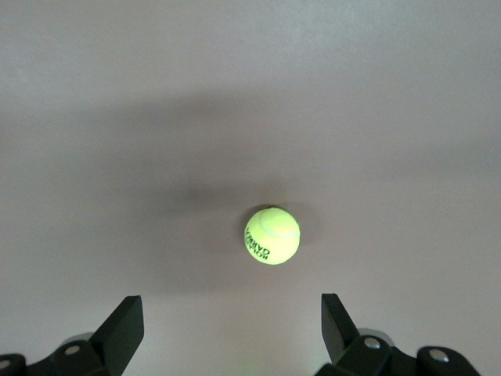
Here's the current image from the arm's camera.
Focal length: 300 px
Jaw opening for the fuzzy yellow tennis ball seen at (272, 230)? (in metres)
The true width of the fuzzy yellow tennis ball seen at (272, 230) is 0.065 m.

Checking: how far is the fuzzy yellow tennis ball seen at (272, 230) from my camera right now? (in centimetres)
Along the camera's viewing axis, the fuzzy yellow tennis ball seen at (272, 230) is 34.9 cm out.

